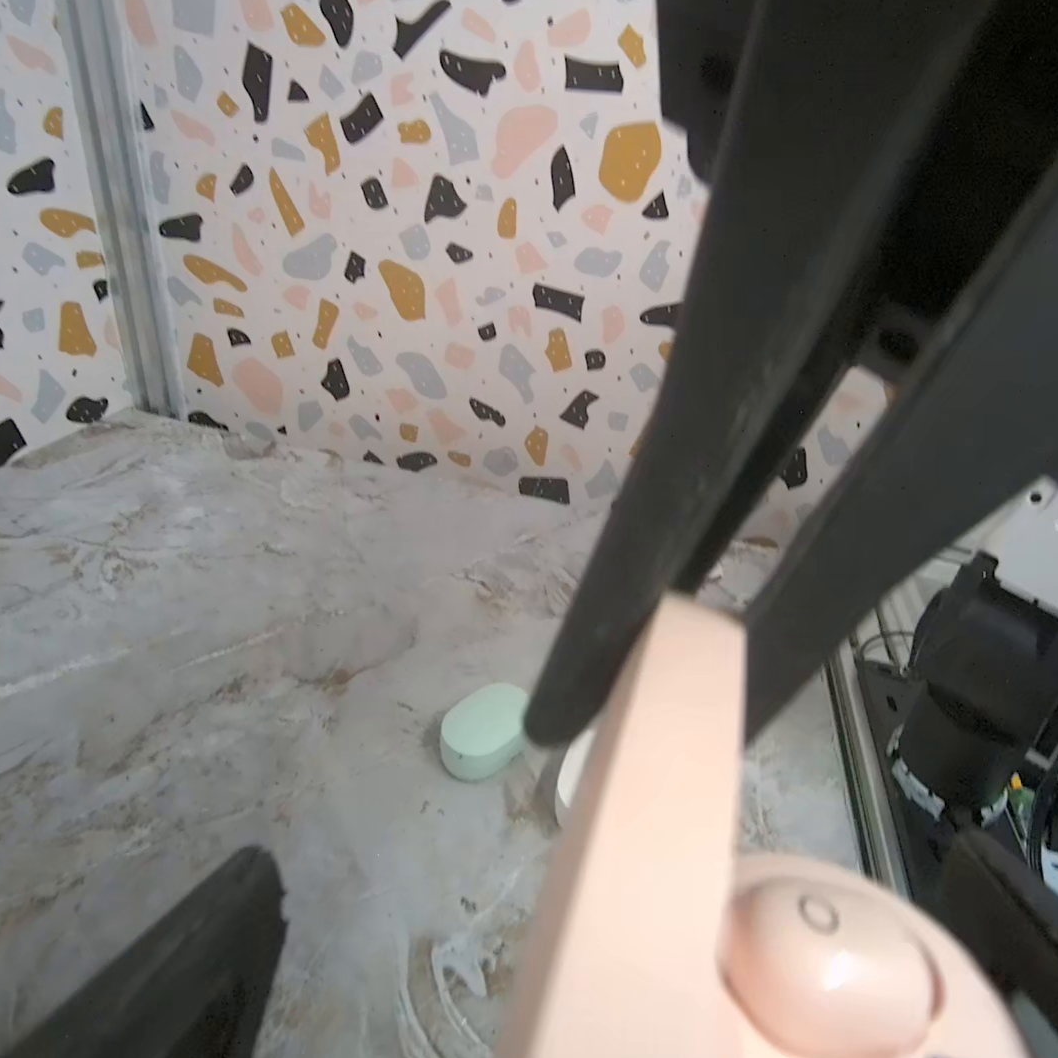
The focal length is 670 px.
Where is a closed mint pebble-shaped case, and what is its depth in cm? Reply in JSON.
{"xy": [487, 733], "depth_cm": 38.4}
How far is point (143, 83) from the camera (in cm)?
62.5
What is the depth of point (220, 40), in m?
0.604
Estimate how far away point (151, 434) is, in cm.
66.0
